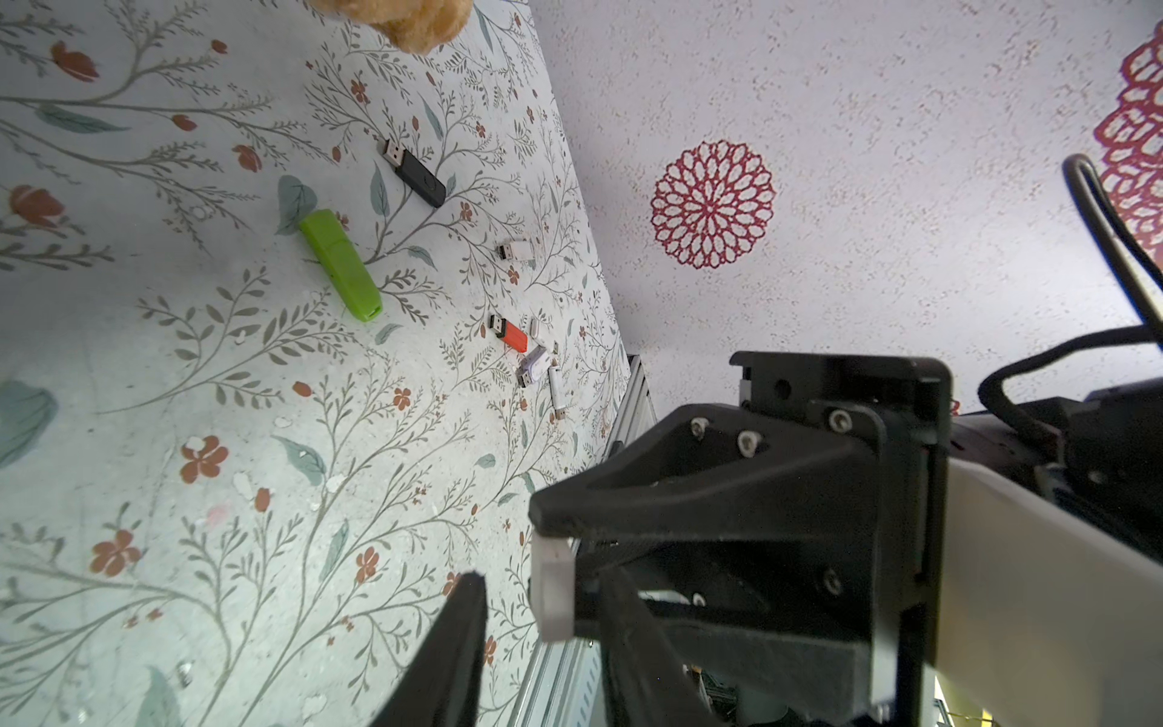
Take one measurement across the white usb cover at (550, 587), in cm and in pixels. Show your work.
Actual span ≈ 1.1 cm
Edges: (530, 587), (573, 587)
Apparent span = 573 - 530 = 43 px
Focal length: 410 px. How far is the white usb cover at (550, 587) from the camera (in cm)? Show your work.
Distance from the camera = focal length × actual span / apparent span = 410 × 1.1 / 43 = 10.5 cm
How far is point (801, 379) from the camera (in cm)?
12.2
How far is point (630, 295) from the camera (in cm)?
73.5
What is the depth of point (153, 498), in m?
0.15
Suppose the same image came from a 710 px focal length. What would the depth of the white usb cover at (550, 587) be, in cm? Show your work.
Distance from the camera = focal length × actual span / apparent span = 710 × 1.1 / 43 = 18.2 cm
